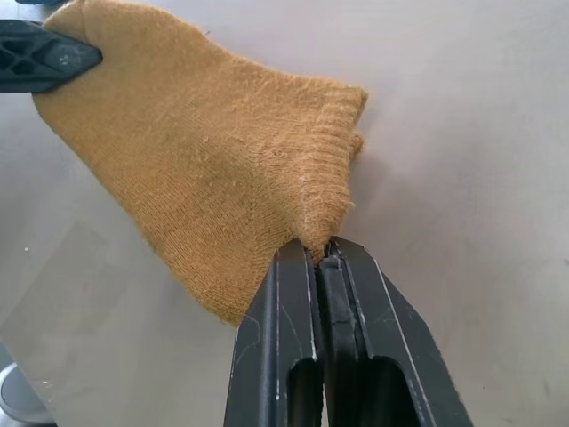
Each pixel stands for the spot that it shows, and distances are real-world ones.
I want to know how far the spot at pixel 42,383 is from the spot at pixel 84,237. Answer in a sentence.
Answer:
The 3D distance between the spot at pixel 42,383 and the spot at pixel 84,237 comes to 0.075 m.
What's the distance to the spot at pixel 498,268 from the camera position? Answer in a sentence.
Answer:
The spot at pixel 498,268 is at a depth of 0.119 m.
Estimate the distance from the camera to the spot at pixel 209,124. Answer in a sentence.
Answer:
Measured from the camera, the spot at pixel 209,124 is 0.132 m away.
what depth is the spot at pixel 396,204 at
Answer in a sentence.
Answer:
The spot at pixel 396,204 sits 0.138 m from the camera.
